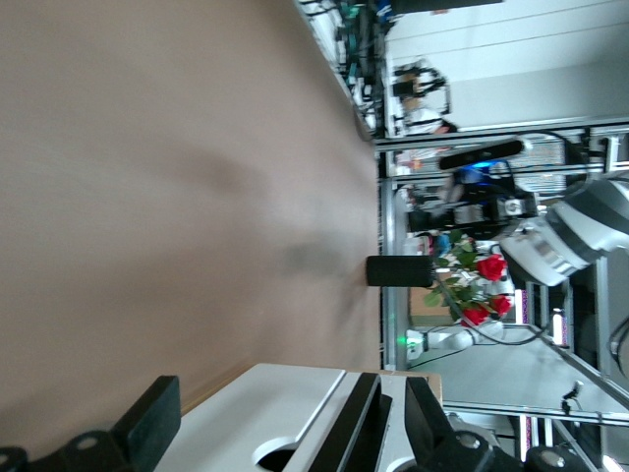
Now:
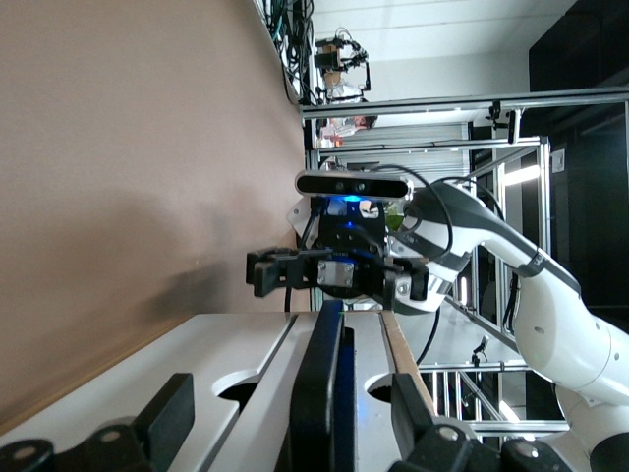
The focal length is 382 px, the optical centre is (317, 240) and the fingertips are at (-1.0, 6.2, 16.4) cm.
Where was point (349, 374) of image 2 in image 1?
[376, 453]
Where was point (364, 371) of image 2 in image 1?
[391, 451]
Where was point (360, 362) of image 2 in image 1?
[389, 440]
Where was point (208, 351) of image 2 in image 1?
[258, 410]
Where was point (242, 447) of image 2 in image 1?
out of view
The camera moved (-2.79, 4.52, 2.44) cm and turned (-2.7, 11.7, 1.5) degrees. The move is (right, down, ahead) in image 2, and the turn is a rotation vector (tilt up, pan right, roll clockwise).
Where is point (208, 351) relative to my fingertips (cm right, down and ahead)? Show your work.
Same point in image 1: (258, 410)
Lens distortion: small
Without the rotation = (258, 410) rotated by (2.7, -11.7, -1.5) degrees = (181, 400)
Disparity in y = 400 - 351 = 49 px
Pixels from centre = 400 - 240 = 160 px
Depth = (focal length * move down - pixels from centre * move ahead) / disparity = (382 * 4.52 - 160 * 2.44) / 49 = (1726.64 - 390.4) / 49 = 1336.24 / 49 = 27.3 cm
Right of the camera = (x - centre x) * depth / focal length = (208 - 317) * 27.3 / 382 = -7.8 cm
Down from the camera = (y - centre y) * depth / focal length = (351 - 240) * 27.3 / 382 = 7.9 cm
Offset = (right, down, depth) - fingertips = (-7.8, 7.9, 27.3) - (-1.0, 6.2, 16.4) = (-6.8, 1.7, 10.9) cm
Between the fingers? no
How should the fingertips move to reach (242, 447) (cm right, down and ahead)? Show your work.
Same point in image 1: out of view, so can't triangulate
Depth: about 15.6 cm
Right of the camera: about -3.1 cm
Down from the camera: about 8.6 cm
Offset = (right, down, depth) - fingertips = (-3.1, 8.6, 15.6) - (-1.0, 6.2, 16.4) = (-2.1, 2.4, -0.8) cm
Between the fingers? no
